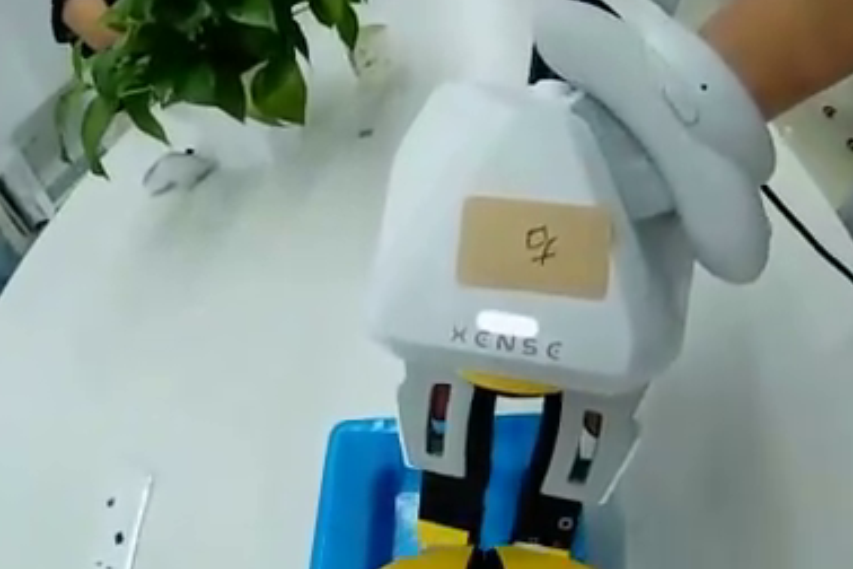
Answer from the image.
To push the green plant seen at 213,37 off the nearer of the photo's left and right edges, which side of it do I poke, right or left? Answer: Right.
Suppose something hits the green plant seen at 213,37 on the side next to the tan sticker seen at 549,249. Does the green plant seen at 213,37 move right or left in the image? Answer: Left.
